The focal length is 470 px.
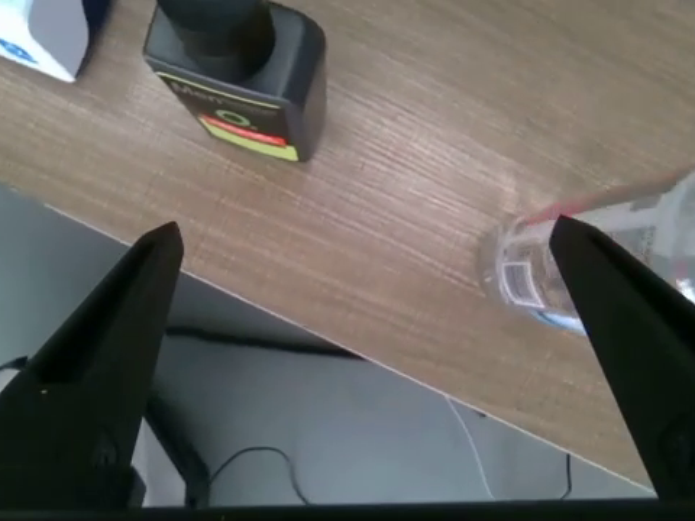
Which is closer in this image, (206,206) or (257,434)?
(206,206)

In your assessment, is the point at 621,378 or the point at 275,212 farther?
the point at 275,212

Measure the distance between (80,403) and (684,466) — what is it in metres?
0.098

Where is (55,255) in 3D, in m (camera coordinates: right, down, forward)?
(-0.597, -0.010, 0.929)

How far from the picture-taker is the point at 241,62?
0.163m

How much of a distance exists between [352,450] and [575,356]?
2.873 feet

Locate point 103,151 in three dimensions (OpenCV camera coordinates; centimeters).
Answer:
(-13.8, -6.2, 25.8)

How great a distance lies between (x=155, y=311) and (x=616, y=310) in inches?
3.89

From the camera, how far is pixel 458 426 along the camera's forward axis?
1.061 metres

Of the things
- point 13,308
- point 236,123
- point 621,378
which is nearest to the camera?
point 621,378

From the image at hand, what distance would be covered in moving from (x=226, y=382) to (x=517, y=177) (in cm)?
92.5

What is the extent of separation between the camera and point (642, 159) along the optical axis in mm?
280

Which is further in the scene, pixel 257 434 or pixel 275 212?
pixel 257 434

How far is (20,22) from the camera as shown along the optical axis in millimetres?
217

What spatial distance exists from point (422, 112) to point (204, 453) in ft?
3.295

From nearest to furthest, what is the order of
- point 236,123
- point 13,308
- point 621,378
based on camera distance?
point 621,378, point 236,123, point 13,308

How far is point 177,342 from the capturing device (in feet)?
3.449

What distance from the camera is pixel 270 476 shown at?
1051 mm

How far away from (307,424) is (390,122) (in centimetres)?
91.6

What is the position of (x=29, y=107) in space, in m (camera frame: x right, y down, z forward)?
(-0.180, -0.087, 0.256)

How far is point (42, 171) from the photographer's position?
10.10 inches

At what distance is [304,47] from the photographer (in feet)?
0.570

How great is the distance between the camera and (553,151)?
27.7 centimetres
